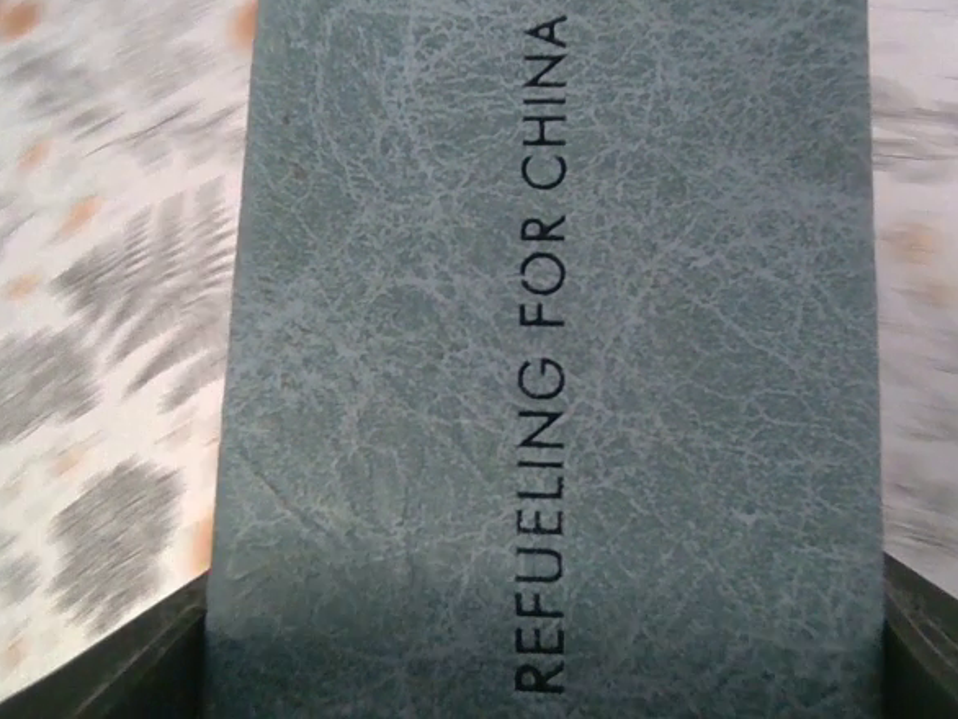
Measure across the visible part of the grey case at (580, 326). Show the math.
True size ≈ 6.6 cm
Opposite edges: (232, 326), (875, 326)
Size in pixels = 875 - 232 = 643 px
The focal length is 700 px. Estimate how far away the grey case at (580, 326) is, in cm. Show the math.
Distance from the camera = focal length × true size / size in pixels = 700 × 6.6 / 643 = 7.2 cm
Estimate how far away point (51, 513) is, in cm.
27.9
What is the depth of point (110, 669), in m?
0.062
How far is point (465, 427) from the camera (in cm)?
7.0
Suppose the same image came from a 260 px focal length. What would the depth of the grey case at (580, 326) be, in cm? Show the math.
Distance from the camera = focal length × true size / size in pixels = 260 × 6.6 / 643 = 2.7 cm
